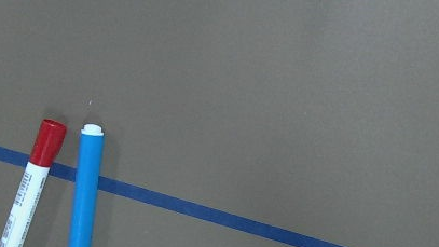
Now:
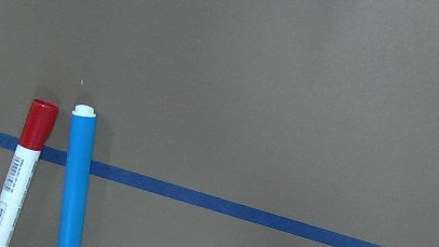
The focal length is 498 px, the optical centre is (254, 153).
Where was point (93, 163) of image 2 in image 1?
[101, 179]
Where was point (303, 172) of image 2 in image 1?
[300, 185]
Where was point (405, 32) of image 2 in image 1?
[394, 54]
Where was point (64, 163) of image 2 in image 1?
[73, 179]
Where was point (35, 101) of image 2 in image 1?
[44, 121]
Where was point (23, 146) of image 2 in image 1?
[33, 163]
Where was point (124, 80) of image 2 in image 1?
[130, 100]
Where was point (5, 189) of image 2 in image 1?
[16, 203]
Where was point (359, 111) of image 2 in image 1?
[352, 128]
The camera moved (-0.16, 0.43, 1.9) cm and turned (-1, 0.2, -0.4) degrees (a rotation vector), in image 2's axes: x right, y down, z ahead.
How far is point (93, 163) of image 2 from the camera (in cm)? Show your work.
In image 1: (101, 179)
Lens distortion: small
Corrected for the turn = (101, 179) rotated by (1, -0.2, 0.4) degrees = (99, 169)
Shift in x = 99 - 93 = 6 px, too small to triangulate
Depth by eye ≈ 33.6 cm
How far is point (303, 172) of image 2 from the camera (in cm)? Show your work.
In image 1: (300, 185)
Lens distortion: small
Corrected for the turn = (300, 185) rotated by (1, -0.2, 0.4) degrees = (298, 177)
Shift in x = 298 - 303 = -5 px, too small to triangulate
Depth by eye ≈ 33.3 cm
